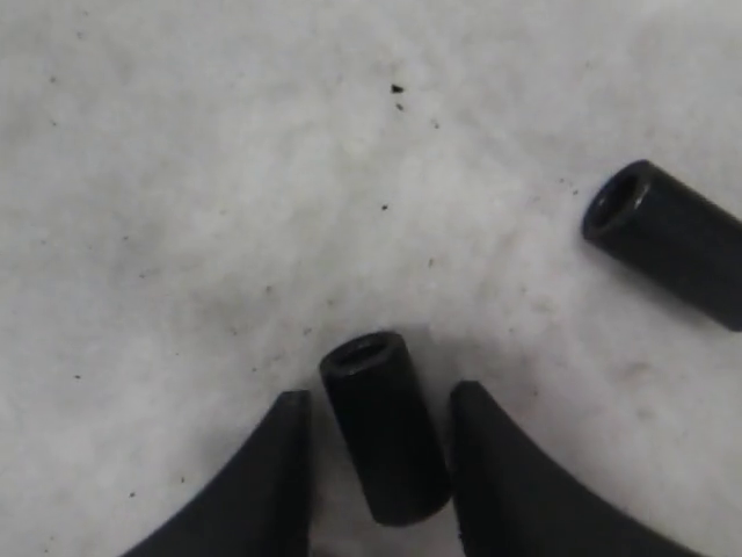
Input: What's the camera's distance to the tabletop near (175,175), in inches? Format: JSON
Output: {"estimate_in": 4.6}
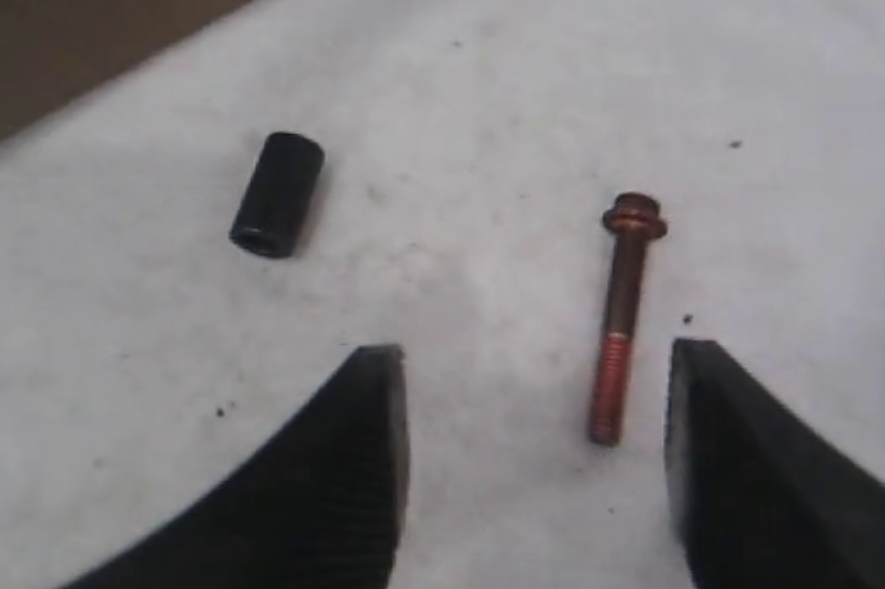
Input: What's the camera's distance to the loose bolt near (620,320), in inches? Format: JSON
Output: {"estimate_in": 9.7}
